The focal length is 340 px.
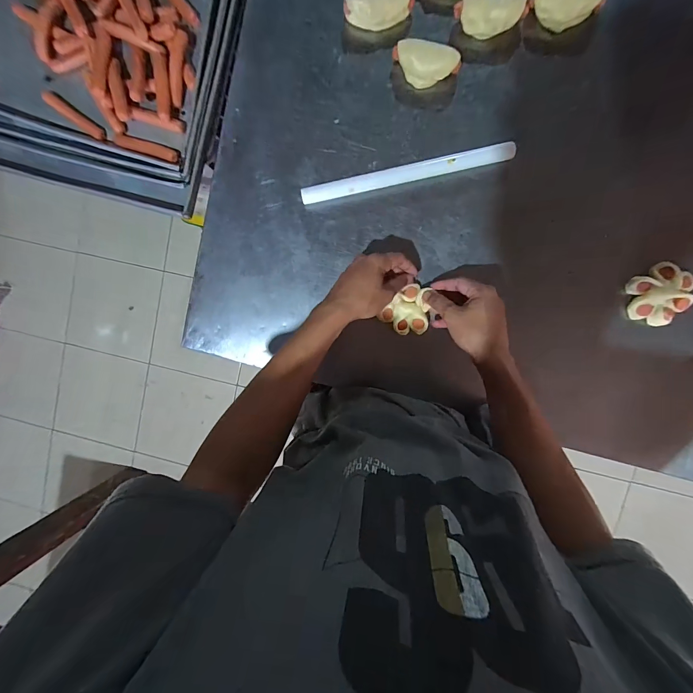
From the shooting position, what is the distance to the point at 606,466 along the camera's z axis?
131.3cm

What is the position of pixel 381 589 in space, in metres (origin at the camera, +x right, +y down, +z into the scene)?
(0.021, 0.144, 0.202)

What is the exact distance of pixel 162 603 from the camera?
0.20 meters

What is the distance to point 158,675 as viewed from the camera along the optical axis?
16.5cm

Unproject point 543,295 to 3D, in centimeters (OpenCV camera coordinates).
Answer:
(30.1, -7.8, 51.9)

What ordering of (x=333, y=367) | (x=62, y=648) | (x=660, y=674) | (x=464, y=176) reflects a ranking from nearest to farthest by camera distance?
(x=62, y=648) < (x=660, y=674) < (x=464, y=176) < (x=333, y=367)

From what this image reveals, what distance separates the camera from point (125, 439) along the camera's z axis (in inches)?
58.84

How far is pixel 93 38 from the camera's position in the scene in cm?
47.8

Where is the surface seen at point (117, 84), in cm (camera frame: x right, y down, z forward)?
(-32.5, -37.3, 48.3)

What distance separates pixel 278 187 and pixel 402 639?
533mm

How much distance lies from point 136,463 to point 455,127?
1.75m

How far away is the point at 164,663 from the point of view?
0.557ft

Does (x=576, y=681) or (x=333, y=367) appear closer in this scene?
(x=576, y=681)

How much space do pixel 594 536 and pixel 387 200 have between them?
0.46 m

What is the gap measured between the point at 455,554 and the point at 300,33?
657mm

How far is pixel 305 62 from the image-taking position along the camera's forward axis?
49.1cm

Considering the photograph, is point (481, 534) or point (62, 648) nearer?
point (62, 648)

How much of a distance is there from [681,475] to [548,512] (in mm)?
324

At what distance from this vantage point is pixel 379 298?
414 mm

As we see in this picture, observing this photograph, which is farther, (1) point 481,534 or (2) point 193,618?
(1) point 481,534

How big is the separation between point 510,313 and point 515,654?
0.46 metres

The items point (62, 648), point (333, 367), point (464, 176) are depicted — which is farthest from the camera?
point (333, 367)

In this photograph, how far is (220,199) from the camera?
0.52 m
